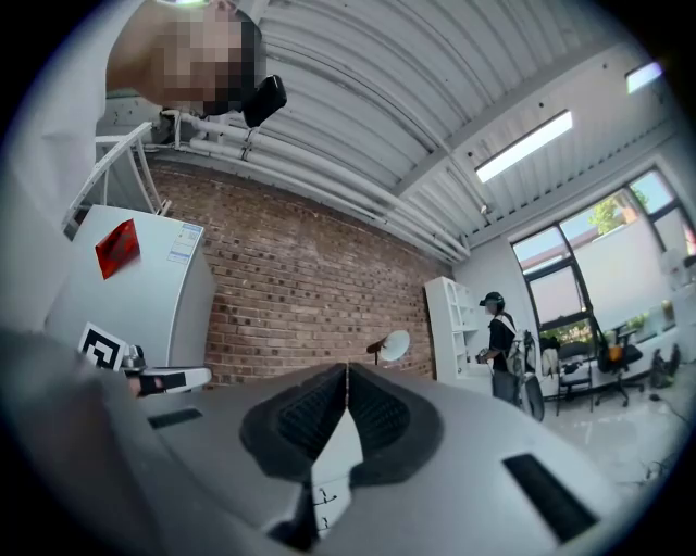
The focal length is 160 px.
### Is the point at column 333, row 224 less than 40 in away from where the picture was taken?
no

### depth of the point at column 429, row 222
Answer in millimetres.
1816 mm

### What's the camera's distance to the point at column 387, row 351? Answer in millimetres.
654 mm

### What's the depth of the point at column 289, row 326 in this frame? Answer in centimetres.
102.9 cm

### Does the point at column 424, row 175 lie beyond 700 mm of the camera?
yes

